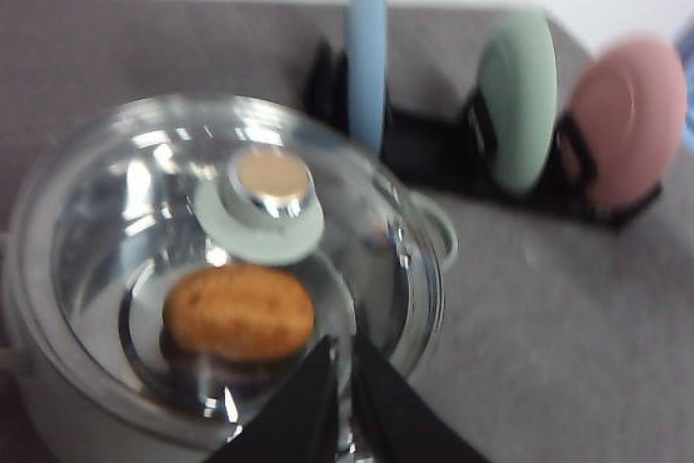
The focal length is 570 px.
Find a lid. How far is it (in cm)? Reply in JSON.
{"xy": [178, 185], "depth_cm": 39.3}
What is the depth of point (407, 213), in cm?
39.4
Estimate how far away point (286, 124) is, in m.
0.412
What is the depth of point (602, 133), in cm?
62.9
